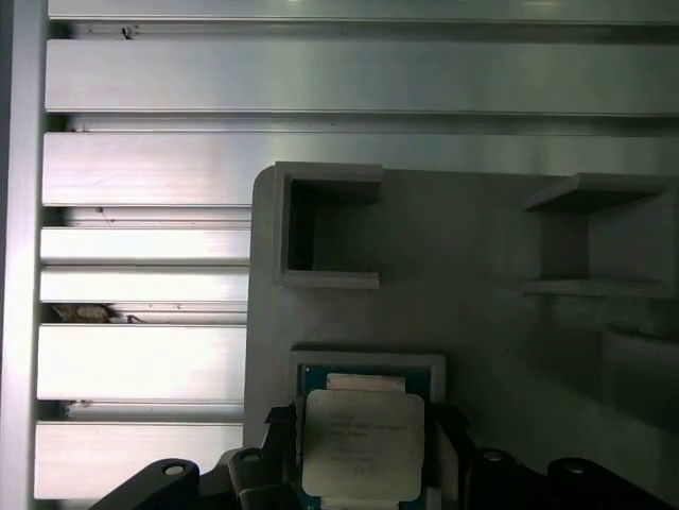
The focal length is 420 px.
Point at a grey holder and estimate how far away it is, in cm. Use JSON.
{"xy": [609, 225], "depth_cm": 15.4}
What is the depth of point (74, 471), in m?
0.169
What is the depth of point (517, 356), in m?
0.165
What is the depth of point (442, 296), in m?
0.166
